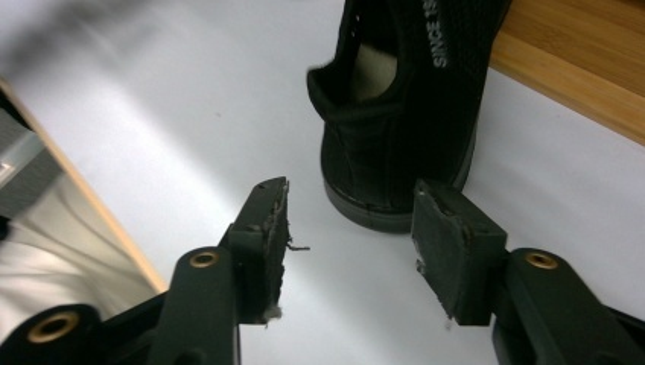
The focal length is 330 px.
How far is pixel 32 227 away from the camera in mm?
360

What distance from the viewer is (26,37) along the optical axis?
324 millimetres

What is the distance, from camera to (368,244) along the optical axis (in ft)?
0.665

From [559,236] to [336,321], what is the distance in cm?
13.4

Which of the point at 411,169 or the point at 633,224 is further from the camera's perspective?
the point at 633,224

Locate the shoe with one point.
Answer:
(403, 98)

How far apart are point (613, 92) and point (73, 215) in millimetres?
477

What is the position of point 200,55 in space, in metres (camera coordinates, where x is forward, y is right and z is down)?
(0.274, -0.101, -0.105)

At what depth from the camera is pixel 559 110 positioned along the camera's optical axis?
203 millimetres

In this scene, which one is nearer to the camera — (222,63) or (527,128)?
(527,128)

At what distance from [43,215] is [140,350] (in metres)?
0.411

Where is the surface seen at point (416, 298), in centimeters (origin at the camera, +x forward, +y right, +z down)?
(18.9, 5.4, 6.7)

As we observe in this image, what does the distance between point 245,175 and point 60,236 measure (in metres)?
0.263

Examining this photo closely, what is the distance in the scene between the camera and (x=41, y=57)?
312 mm

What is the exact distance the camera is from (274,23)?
0.879ft

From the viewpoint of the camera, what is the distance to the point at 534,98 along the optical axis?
0.208 m

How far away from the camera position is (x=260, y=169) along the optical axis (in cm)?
23.2

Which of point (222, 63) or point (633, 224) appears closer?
point (633, 224)
